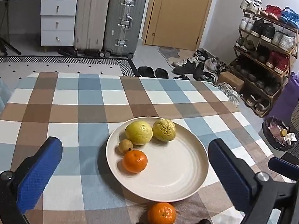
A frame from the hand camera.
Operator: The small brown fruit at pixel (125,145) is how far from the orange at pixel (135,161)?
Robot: Roughly 4.0 centimeters.
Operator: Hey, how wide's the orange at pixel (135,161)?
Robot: Roughly 4.3 centimeters.
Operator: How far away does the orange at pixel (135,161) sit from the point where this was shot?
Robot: Roughly 27.1 centimeters.
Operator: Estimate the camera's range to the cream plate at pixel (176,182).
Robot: Roughly 27.7 centimeters.
